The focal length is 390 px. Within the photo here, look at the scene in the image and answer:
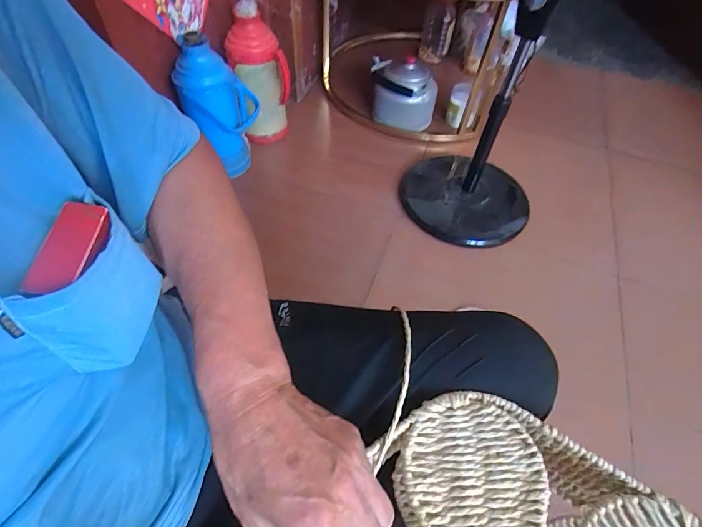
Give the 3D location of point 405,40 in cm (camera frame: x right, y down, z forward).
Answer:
(23.4, -96.6, 168.4)

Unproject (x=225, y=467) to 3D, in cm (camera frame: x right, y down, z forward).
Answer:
(-7.7, 12.5, 23.9)

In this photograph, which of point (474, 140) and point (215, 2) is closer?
point (215, 2)

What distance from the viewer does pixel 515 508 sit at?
293 mm

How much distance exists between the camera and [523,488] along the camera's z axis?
30.1 cm

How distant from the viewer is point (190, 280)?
302mm

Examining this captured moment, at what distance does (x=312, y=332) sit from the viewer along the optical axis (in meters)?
0.434

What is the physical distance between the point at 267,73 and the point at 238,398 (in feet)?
3.412

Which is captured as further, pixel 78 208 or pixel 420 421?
pixel 420 421

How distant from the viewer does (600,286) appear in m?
1.020

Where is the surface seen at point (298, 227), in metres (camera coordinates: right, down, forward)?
(-0.146, -0.099, 1.084)

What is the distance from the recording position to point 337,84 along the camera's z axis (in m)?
1.367

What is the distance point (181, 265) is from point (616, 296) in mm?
1069

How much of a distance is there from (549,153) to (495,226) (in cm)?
50.0

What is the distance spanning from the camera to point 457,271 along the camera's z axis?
3.446 feet

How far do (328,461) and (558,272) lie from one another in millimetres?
990

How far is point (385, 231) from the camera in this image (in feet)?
3.554

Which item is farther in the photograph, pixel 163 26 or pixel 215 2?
pixel 215 2

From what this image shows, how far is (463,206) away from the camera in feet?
3.714

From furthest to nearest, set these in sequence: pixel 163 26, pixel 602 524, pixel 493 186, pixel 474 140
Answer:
pixel 474 140 > pixel 493 186 > pixel 163 26 > pixel 602 524

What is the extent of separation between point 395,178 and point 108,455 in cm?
105.9

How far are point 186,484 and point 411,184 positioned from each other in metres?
1.023

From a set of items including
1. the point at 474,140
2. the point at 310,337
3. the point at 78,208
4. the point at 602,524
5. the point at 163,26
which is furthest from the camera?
the point at 474,140
